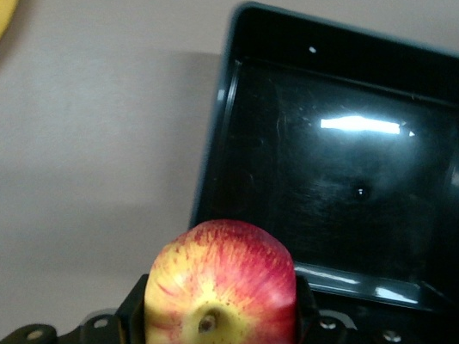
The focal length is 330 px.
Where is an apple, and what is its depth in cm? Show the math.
Location: (220, 297)
Edge pixels: (144, 299), (296, 299)
Size in pixels = 296 - 144 = 152 px
Physical size ≈ 5.9 cm
Distance = focal length × physical size / size in pixels = 330 × 5.9 / 152 = 12.8 cm
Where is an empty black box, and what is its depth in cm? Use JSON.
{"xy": [353, 181], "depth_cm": 34.0}
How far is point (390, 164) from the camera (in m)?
0.34
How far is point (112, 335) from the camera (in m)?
0.11
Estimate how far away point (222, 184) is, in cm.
33.5
